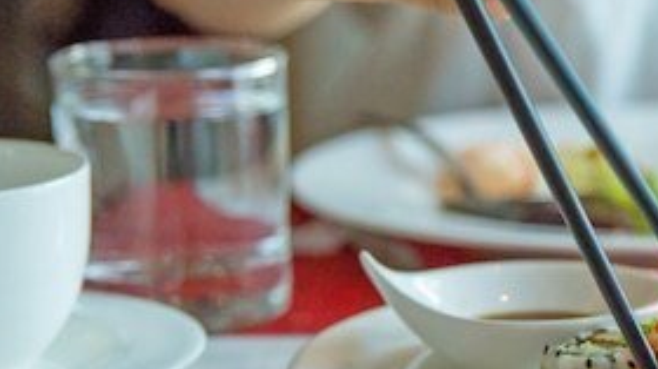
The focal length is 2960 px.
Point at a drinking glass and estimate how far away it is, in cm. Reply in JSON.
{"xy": [184, 170], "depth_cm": 100.2}
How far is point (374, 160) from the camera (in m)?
1.199
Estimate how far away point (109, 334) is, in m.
0.930
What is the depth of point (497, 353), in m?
0.866
